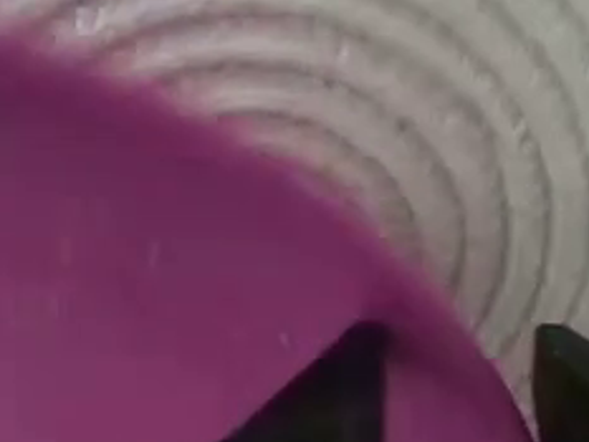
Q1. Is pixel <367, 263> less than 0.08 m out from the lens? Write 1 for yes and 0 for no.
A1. 0

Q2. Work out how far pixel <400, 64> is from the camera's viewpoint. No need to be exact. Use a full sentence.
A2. Pixel <400, 64> is at a depth of 0.09 m.

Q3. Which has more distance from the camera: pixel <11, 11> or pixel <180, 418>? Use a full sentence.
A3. Of the two, pixel <180, 418> and pixel <11, 11>, the farther is pixel <180, 418>.

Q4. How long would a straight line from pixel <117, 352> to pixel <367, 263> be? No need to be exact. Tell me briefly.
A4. Straight-line distance, pixel <117, 352> to pixel <367, 263>: 0.03 m.

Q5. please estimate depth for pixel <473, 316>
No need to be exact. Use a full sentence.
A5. In camera coordinates, pixel <473, 316> has a depth of 0.11 m.

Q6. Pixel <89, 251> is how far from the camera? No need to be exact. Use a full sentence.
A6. Along the camera's viewing axis, pixel <89, 251> is 0.10 m out.

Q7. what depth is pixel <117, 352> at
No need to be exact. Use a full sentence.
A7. Pixel <117, 352> has a depth from the camera of 0.11 m.

